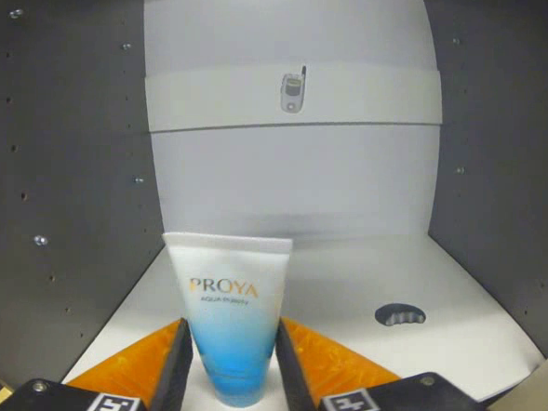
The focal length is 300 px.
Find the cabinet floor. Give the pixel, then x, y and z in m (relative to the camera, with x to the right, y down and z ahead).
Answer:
(454, 339), at (0.140, 0.116, 0.179)

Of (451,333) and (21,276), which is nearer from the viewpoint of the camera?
(21,276)

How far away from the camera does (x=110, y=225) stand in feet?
0.780

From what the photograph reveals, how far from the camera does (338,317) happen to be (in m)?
0.223

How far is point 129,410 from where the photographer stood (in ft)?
0.199

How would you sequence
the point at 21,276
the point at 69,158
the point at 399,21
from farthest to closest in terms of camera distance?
the point at 399,21 → the point at 69,158 → the point at 21,276

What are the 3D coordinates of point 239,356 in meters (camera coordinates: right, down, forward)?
(-0.013, 0.077, 0.119)

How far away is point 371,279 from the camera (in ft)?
0.890

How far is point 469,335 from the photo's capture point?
18.0 centimetres

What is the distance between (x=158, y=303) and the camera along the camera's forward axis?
244 millimetres

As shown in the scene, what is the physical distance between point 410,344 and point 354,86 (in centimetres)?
27.5

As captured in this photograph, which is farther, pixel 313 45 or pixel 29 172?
pixel 313 45

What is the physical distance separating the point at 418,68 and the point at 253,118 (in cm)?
19.6

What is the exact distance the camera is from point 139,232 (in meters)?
0.289

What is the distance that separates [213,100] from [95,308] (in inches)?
9.91

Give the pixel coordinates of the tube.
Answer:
(230,312)

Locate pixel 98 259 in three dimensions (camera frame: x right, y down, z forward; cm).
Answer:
(-14.1, 5.3, 21.5)

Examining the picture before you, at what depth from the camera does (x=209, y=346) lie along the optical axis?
0.387ft

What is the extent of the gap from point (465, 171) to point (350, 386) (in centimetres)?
26.8
